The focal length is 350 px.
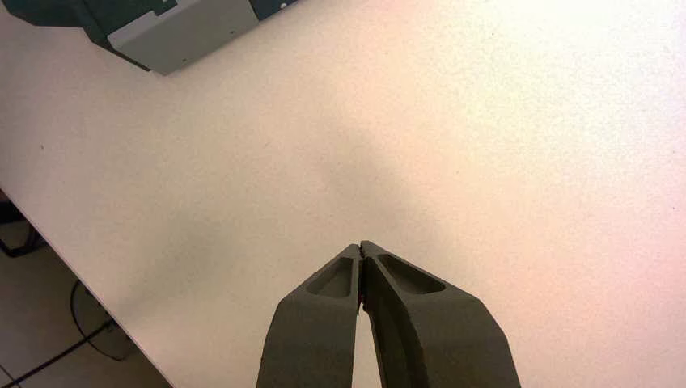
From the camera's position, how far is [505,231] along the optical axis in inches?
13.47

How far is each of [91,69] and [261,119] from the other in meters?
0.165

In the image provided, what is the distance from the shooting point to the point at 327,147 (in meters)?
0.330

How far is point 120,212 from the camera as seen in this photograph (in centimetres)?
32.8

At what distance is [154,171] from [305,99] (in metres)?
0.160

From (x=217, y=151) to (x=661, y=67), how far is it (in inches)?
17.33

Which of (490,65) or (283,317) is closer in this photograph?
(283,317)

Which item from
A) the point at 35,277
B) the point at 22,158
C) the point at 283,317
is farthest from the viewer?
the point at 35,277

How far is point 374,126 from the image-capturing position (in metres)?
0.330

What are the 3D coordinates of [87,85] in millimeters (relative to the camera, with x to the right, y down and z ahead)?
(-234, -104, 319)

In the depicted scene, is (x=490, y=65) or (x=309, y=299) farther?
(x=490, y=65)

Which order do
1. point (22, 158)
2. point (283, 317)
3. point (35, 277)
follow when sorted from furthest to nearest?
point (35, 277), point (22, 158), point (283, 317)

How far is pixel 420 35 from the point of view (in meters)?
0.325

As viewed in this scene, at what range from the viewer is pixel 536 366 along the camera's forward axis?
13.95 inches

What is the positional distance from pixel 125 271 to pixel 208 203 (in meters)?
0.105

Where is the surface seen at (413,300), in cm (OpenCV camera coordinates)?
(1.9, 2.6, 8.5)

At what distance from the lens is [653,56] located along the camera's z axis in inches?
13.16

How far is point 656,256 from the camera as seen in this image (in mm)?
350

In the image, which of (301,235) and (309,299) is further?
(301,235)

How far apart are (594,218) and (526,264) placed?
3.27 inches

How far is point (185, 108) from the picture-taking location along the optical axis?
1.059ft

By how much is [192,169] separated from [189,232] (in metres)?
0.061

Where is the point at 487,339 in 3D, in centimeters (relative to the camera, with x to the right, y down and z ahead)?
(3.1, 3.0, 7.1)
